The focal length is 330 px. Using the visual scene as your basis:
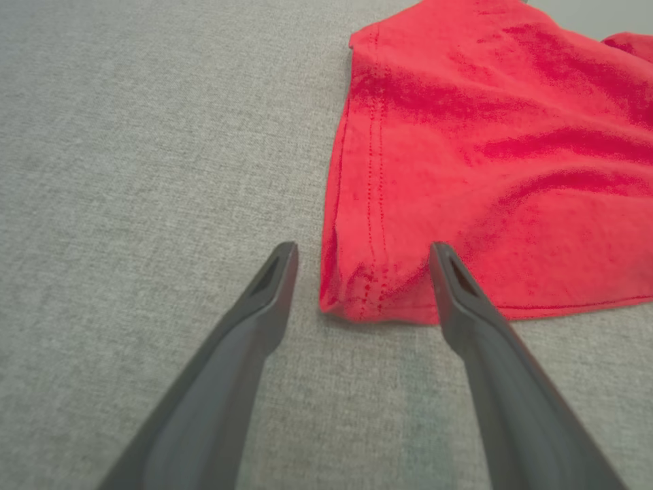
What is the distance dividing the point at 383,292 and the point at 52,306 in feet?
0.35

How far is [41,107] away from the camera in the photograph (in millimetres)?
159

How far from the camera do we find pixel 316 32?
0.724 ft

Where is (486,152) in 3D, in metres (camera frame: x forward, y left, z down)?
(0.156, -0.080, -0.046)

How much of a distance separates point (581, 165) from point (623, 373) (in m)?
0.09

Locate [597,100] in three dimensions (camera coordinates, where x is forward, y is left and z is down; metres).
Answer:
(0.184, -0.168, -0.090)

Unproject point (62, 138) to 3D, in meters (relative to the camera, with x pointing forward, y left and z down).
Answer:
(0.148, 0.114, -0.046)

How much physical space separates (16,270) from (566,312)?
7.73 inches

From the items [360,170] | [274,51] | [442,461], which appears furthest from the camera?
[274,51]

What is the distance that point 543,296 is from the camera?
0.391 ft

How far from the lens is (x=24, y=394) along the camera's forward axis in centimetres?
10.0

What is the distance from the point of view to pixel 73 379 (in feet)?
0.34

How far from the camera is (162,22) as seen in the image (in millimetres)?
214

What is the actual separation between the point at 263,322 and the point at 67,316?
0.07 metres

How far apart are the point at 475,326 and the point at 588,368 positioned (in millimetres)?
74

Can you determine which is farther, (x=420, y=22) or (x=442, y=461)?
(x=420, y=22)

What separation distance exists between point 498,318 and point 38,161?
178mm

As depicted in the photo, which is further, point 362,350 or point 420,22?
point 420,22

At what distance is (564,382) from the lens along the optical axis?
107 millimetres

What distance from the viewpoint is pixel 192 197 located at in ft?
0.44

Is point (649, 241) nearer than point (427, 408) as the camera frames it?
No

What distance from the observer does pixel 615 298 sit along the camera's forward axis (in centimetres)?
12.1

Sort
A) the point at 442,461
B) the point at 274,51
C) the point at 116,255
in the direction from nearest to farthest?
the point at 442,461 → the point at 116,255 → the point at 274,51
